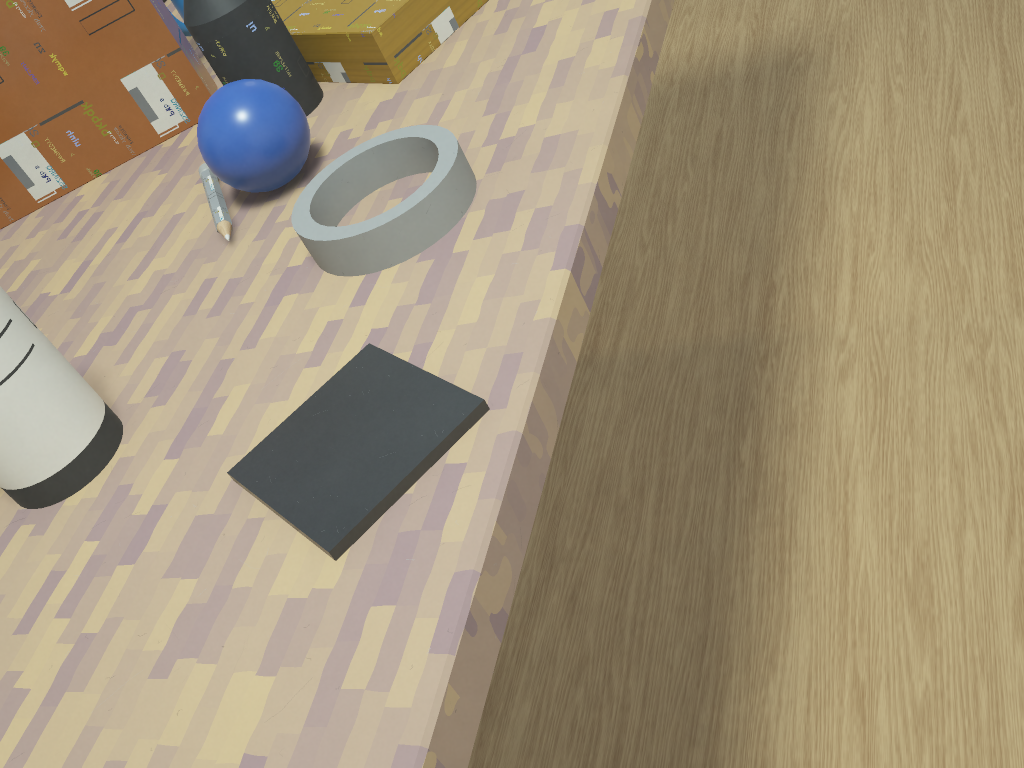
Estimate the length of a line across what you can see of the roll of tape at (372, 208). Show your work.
Actual size ≈ 9.4 cm
Opposite edges: (305, 245), (465, 157)
Size in the image = √((465 - 305)² + (245 - 157)²) = 183 px
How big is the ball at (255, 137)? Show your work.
Actual size ≈ 6.4 cm
Opposite edges: (212, 95), (294, 176)
Size in the image = √((294 - 212)² + (176 - 95)²) = 115 px
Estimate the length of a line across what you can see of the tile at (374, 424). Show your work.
Actual size ≈ 8.7 cm
Opposite edges: (280, 517), (428, 372)
Size in the image = √((428 - 280)² + (517 - 372)²) = 207 px
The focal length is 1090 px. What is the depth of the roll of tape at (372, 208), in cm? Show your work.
Distance from the camera = focal length · actual size / size in the image = 1090 · 9.4 / 183 = 56.0 cm
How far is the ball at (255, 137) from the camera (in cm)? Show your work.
Distance from the camera = focal length · actual size / size in the image = 1090 · 6.4 / 115 = 60.7 cm
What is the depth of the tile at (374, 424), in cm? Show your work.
Distance from the camera = focal length · actual size / size in the image = 1090 · 8.7 / 207 = 45.8 cm
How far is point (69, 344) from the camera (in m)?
0.64
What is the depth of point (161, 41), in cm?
77.2
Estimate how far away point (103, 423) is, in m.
0.53
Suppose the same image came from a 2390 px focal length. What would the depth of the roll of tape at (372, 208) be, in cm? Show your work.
Distance from the camera = focal length · actual size / size in the image = 2390 · 9.4 / 183 = 122.8 cm
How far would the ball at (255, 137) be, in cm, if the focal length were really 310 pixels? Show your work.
Distance from the camera = focal length · actual size / size in the image = 310 · 6.4 / 115 = 17.3 cm
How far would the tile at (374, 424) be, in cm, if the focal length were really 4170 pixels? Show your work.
Distance from the camera = focal length · actual size / size in the image = 4170 · 8.7 / 207 = 175.3 cm
